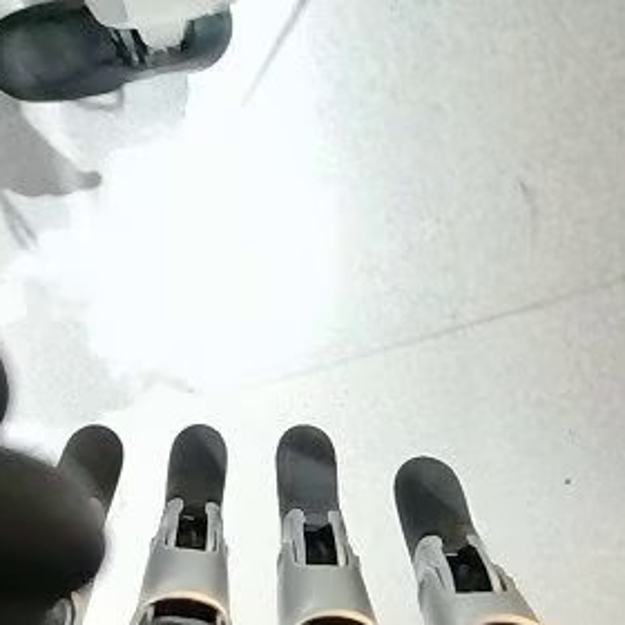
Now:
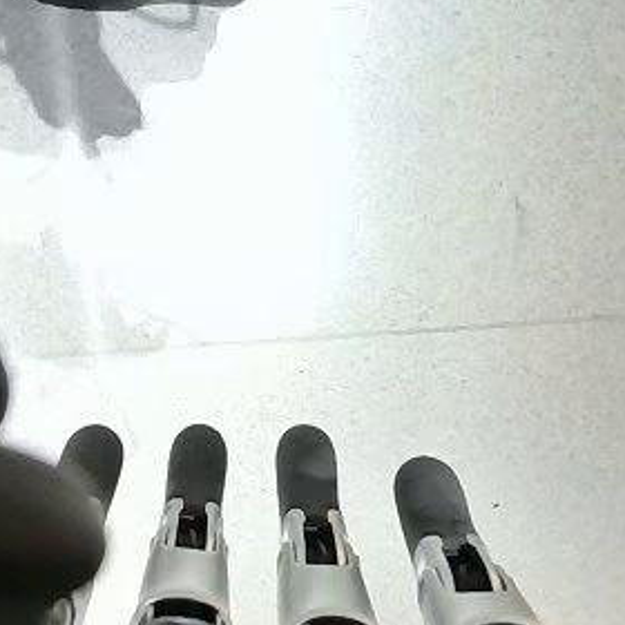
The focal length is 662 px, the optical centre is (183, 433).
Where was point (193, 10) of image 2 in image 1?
[173, 77]
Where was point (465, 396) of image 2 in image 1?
[512, 381]
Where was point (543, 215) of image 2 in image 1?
[551, 192]
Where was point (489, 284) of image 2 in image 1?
[513, 269]
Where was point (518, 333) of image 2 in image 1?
[552, 310]
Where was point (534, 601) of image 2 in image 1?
out of view
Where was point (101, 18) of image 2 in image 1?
[90, 104]
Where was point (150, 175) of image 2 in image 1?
[164, 238]
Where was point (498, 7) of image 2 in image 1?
[465, 9]
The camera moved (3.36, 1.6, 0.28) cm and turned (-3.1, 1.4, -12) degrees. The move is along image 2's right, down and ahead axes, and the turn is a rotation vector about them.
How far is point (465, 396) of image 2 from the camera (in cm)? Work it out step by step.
In image 1: (512, 381)
Lens distortion: small
With the camera's turn undone = (512, 381) rotated by (3.1, -1.4, 12) degrees = (500, 413)
Shift in x = 500 - 465 = 35 px
Pixels from centre = 500 - 183 = 317 px
Depth = (focal length × move right - pixels from centre × move ahead) / shift = (662 × 3.36 - 317 × 0.28) / 35 = (2224.32 - 88.76) / 35 = 2135.56 / 35 = 61.0 cm
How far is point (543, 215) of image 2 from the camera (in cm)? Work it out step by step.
In image 1: (551, 192)
Lens distortion: small
With the camera's turn undone = (551, 192) rotated by (3.1, -1.4, 12) degrees = (582, 236)
Shift in x = 582 - 543 = 39 px
Pixels from centre = 582 - 183 = 399 px
Depth = (focal length × move right - pixels from centre × move ahead) / shift = (662 × 3.36 - 399 × 0.28) / 39 = (2224.32 - 111.72) / 39 = 2112.6 / 39 = 54.2 cm
